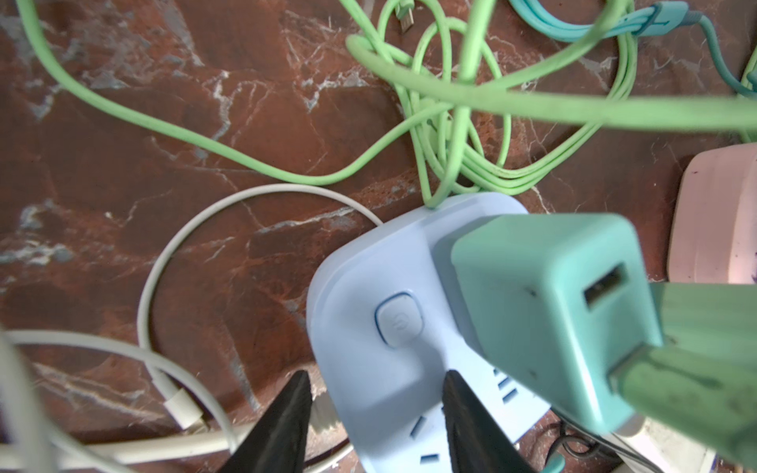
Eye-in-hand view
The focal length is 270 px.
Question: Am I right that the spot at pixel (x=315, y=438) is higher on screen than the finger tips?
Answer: no

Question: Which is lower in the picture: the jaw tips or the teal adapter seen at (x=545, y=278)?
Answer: the jaw tips

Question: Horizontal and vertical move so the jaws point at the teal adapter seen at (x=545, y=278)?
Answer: 3.3 cm to the right and 5.8 cm up

